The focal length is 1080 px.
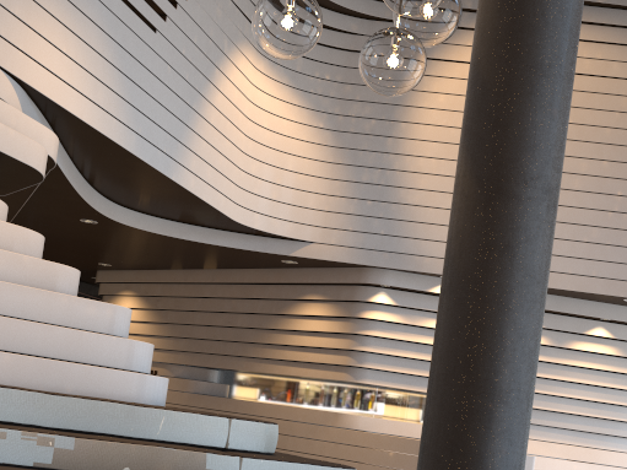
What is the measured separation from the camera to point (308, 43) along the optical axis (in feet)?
8.55

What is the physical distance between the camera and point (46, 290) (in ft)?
19.1

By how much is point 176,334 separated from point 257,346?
61.0 inches

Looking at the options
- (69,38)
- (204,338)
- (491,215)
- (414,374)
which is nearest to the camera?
(491,215)

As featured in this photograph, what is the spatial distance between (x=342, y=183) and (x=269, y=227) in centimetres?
99

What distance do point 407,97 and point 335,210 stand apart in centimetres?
147

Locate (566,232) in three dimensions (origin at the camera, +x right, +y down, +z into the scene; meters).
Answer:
(2.69, -0.01, 11.91)

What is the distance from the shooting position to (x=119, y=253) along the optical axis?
13.6 m

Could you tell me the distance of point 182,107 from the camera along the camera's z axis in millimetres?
9702

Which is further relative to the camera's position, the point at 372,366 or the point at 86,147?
the point at 372,366

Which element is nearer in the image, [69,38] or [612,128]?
[69,38]

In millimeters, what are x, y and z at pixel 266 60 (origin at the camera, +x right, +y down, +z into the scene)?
(-506, -1827, 11723)

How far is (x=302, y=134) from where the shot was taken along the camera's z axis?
1204cm

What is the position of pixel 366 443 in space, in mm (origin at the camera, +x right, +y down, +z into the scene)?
(603, 2368, 12211)

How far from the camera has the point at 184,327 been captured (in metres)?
14.4

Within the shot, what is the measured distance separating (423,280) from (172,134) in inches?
150

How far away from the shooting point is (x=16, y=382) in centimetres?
521

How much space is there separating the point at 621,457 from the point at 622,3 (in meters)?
5.18

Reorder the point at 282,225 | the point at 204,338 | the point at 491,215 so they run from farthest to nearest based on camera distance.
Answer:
the point at 204,338 → the point at 282,225 → the point at 491,215

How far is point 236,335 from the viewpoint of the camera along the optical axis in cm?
1369

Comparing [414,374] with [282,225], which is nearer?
[282,225]

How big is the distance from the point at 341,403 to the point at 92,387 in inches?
304

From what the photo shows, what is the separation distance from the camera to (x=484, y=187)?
12.8 ft
